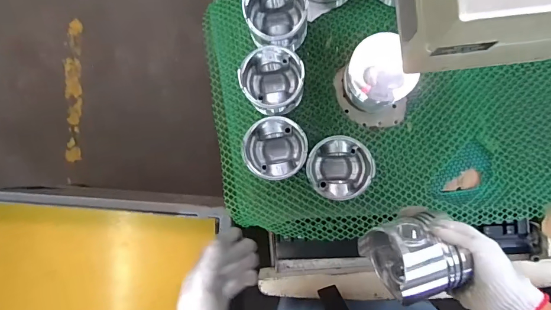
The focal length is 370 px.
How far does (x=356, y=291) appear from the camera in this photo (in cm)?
63.7

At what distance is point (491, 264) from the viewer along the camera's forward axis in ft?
1.205

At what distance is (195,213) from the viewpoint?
0.690 metres

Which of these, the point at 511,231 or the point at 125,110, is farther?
the point at 125,110

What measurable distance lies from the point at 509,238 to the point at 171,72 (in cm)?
131.4

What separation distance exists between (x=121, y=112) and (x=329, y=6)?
3.658 feet

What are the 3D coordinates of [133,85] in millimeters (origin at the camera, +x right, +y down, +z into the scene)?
(-570, -280, 1480)

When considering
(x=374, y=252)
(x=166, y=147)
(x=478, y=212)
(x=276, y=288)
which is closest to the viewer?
(x=374, y=252)

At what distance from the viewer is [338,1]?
602mm

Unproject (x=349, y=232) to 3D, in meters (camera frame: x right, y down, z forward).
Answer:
(0.118, 0.123, 0.586)

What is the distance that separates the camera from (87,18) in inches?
55.50

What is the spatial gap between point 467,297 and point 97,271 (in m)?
0.950

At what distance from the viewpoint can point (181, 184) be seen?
5.039ft

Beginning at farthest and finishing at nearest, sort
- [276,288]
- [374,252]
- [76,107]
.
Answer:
[76,107] > [276,288] > [374,252]

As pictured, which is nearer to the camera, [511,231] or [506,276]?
[506,276]

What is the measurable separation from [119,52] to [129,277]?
0.871 meters

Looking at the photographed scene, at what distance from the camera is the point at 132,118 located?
4.869ft

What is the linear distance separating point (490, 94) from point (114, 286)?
3.362 feet

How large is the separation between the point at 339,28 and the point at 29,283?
0.960 meters

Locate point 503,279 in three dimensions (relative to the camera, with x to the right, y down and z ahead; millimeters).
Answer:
(226, 124, 365)

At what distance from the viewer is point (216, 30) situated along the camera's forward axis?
603mm

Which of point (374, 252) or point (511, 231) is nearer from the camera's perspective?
point (374, 252)

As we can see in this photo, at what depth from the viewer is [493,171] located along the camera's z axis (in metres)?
0.572
